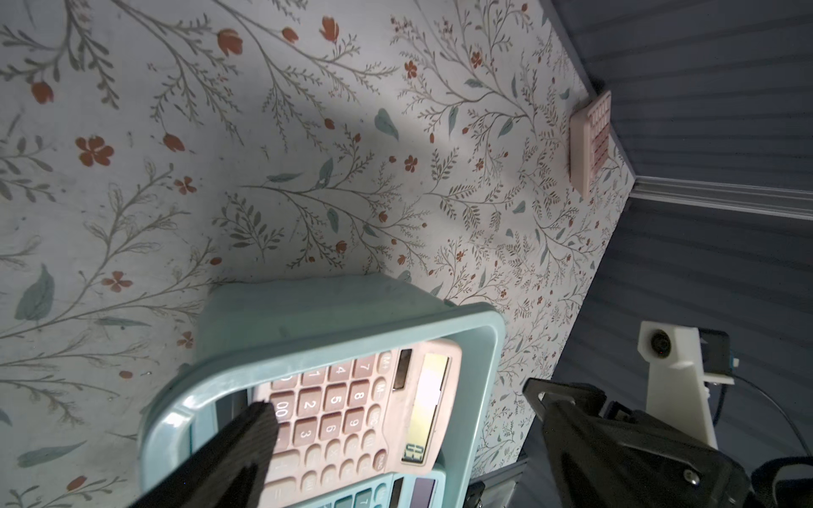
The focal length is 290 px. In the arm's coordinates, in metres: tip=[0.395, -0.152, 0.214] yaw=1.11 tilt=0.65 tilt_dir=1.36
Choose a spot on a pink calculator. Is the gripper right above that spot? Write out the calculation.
Pink calculator: pixel (362, 411)
Going straight down, the gripper lands at: (337, 335)
Gap right in the picture ≈ 0.027 m
Gap up in the picture ≈ -0.088 m
Picture right, in the arm's axes = (cos(yaw), sin(yaw)) = (cos(1.11), sin(1.11)) = (0.445, 0.896)
Picture up, in the arm's axes = (-sin(yaw), cos(yaw)) = (-0.896, 0.445)
Move = gap right * picture right + gap up * picture up = 0.027 * (0.445, 0.896) + (-0.088) * (-0.896, 0.445) = (0.091, -0.015) m
New position = tip + move = (0.395, -0.152) + (0.091, -0.015) = (0.486, -0.167) m
Length of the move = sqrt(0.091^2 + (-0.015)^2) = 0.092 m
Lined up (within 0.02 m)? 0.092 >= 0.02, so no
